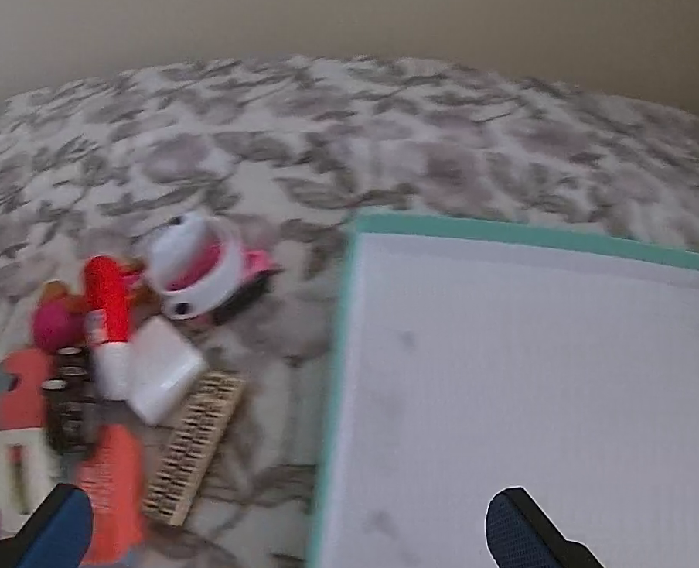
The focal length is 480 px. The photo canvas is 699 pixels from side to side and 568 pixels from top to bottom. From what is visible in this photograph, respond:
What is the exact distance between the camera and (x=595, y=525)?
183 mm

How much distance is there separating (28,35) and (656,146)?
75.3 centimetres

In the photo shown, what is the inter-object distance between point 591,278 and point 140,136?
0.377 m

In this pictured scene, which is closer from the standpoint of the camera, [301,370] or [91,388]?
[91,388]

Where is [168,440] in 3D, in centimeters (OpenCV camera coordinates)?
(-9.0, 7.8, 21.6)

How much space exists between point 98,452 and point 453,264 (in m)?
0.220

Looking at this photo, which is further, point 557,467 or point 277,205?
point 277,205

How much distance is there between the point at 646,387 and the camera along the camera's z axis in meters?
0.228

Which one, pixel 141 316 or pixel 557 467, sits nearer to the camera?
pixel 557 467

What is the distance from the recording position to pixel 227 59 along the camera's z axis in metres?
0.483

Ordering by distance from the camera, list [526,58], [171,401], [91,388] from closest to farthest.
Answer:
1. [91,388]
2. [171,401]
3. [526,58]

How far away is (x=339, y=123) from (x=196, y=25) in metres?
0.259

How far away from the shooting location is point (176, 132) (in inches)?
15.22

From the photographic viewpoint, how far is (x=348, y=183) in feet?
1.090

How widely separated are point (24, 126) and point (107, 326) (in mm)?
422

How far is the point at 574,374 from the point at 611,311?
0.185 feet

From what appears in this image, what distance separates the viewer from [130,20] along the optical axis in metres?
0.475

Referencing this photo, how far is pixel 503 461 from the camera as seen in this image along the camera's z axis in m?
0.206

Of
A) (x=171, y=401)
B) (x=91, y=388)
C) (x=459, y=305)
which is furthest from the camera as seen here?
(x=459, y=305)

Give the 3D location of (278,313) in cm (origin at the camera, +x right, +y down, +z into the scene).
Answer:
(-4.0, 1.6, 26.4)

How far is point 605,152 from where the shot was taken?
1.196ft

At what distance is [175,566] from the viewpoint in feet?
0.579

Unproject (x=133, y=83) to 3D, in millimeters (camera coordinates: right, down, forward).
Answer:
(-235, -237, 470)
